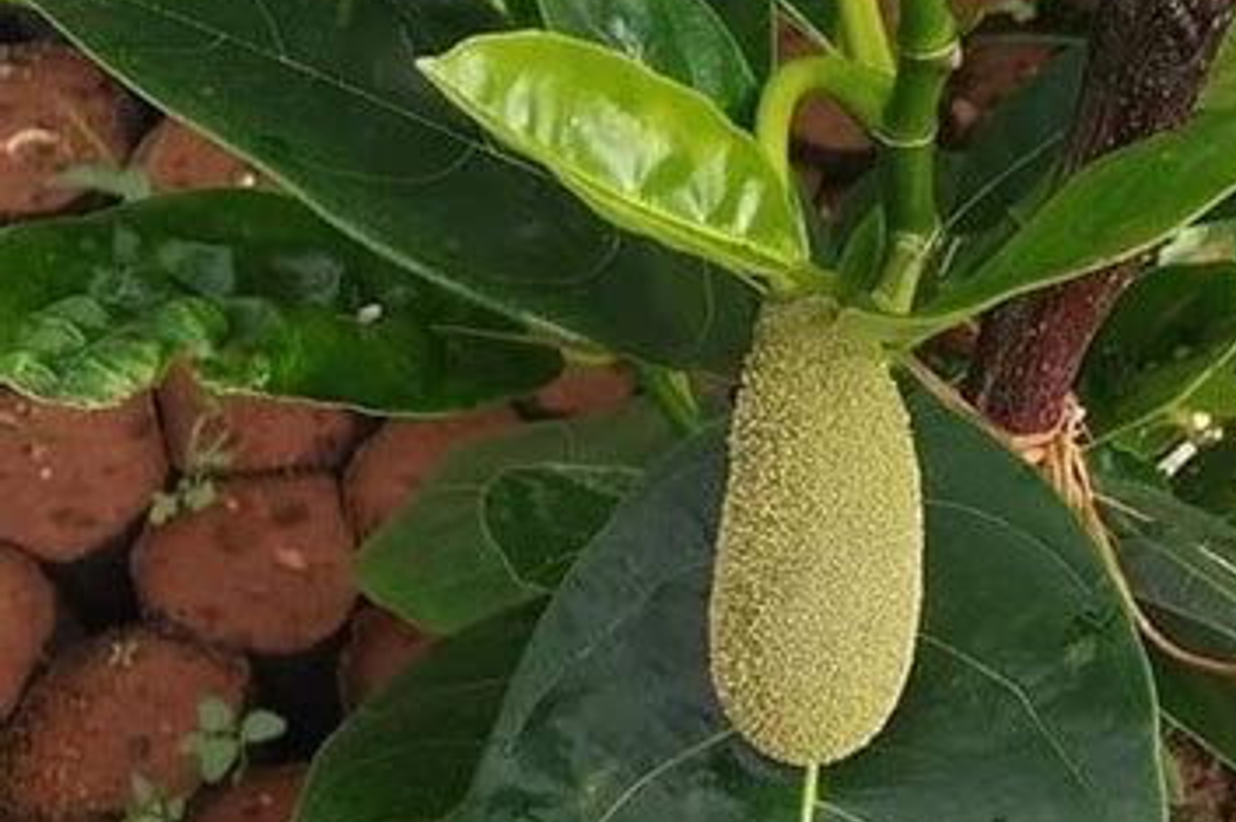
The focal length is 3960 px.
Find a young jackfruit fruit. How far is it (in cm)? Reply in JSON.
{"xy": [817, 540], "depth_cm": 62.3}
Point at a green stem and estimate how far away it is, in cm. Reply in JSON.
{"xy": [915, 127], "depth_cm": 64.0}
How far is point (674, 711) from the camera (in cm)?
71.1
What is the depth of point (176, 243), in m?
0.72
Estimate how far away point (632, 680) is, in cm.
71.0
